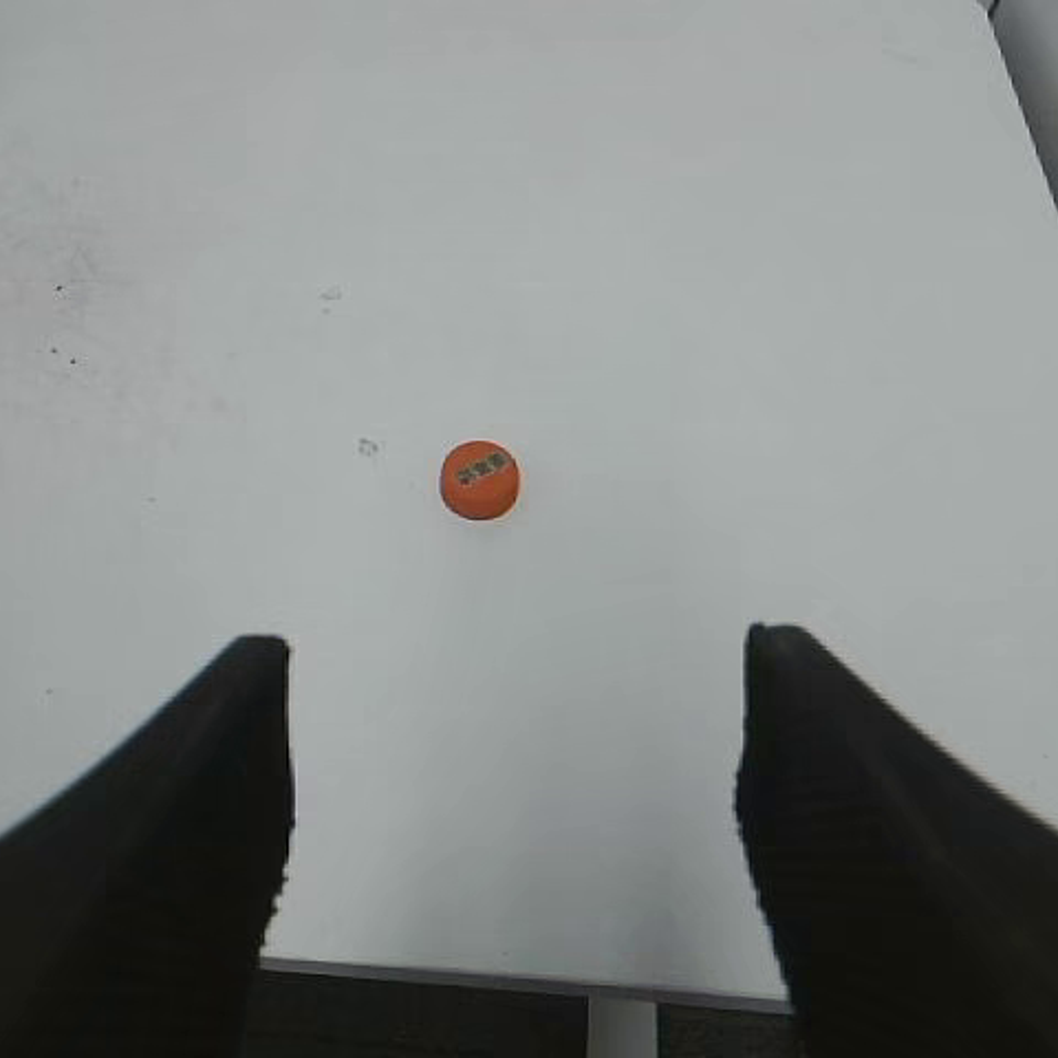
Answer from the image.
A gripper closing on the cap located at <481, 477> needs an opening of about 2.8 centimeters.
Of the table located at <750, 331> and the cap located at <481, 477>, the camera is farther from the table.
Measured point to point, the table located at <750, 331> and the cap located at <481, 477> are 14.9 centimeters apart.
